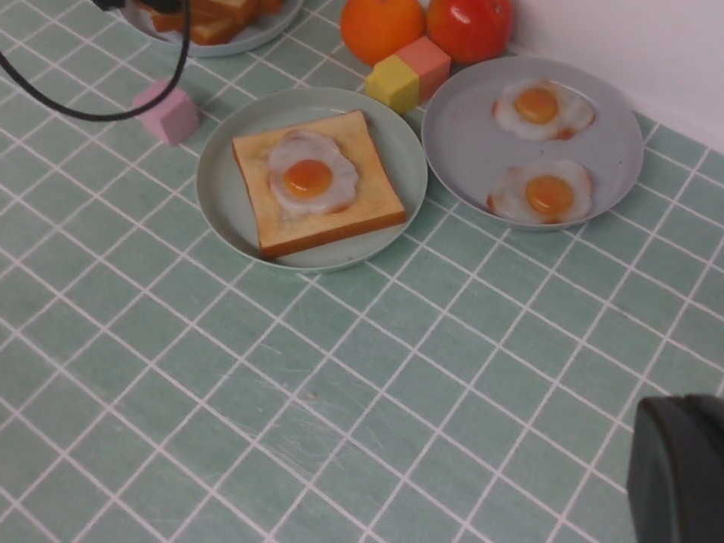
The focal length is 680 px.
**Where along the depth axis is the fried egg near <308, 178>, counting from the camera in centimeters?**
Depth: 56 cm.

**What is the Euclidean distance between the surface at <145, 211> and the pale mint plate near <219, 196> in centimeters?**
That's roughly 6 cm.

**Tell me how far into the scene the surface at <449, 98> sits, measured from the camera. (Unit: centimeters)**
62 cm or so.

